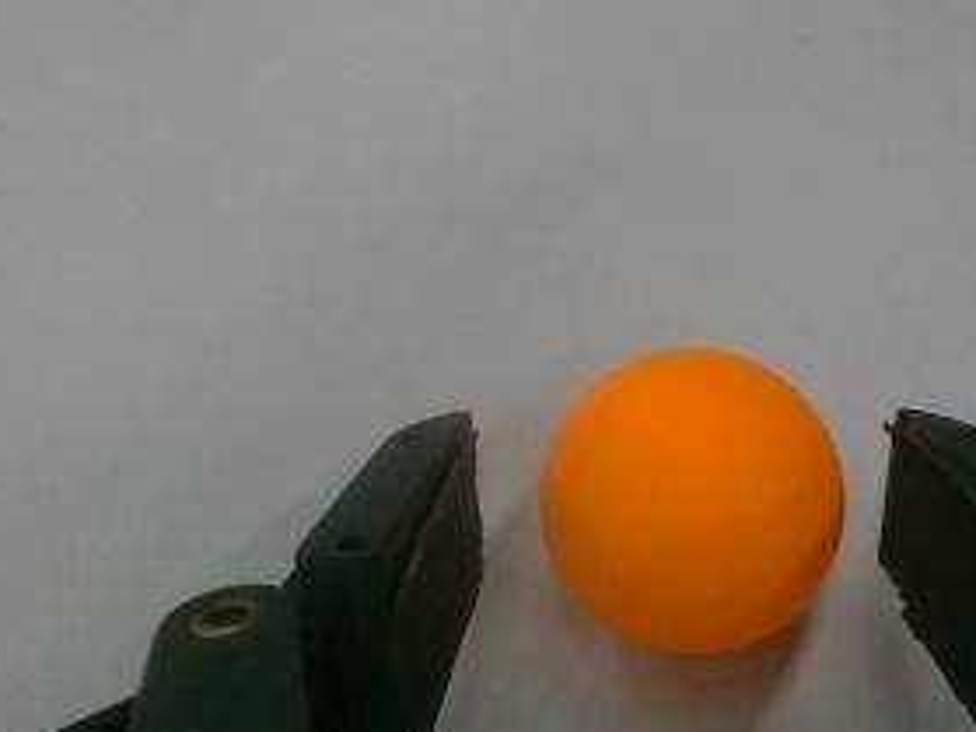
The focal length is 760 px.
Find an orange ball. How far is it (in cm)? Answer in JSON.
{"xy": [694, 485], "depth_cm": 8.5}
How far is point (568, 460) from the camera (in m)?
0.092
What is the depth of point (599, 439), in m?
0.090
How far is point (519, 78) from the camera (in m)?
0.191
